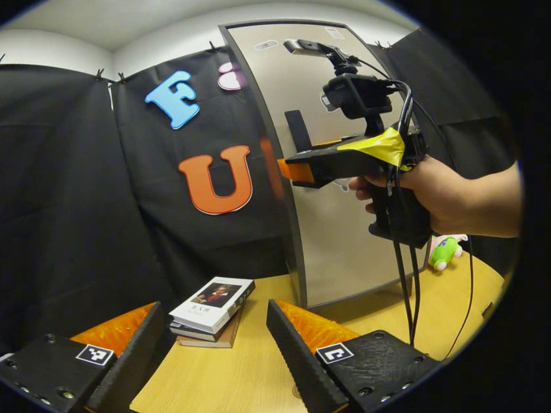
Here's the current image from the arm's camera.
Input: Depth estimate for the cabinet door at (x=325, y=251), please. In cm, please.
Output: The depth is 43.0 centimetres.
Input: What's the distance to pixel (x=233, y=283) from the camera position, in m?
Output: 0.634 metres or so.
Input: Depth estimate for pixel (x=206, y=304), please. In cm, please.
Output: I'd estimate 51.7 centimetres.
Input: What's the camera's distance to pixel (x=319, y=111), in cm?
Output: Around 37.4 centimetres.
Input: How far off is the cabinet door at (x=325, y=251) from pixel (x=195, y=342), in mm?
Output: It comes to 452 millimetres.
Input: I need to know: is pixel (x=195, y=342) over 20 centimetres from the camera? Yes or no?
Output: Yes.
